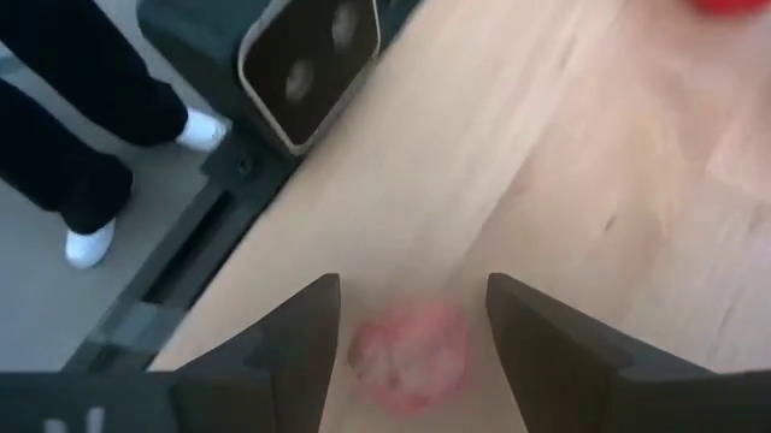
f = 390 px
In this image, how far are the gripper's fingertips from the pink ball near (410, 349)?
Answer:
2 cm
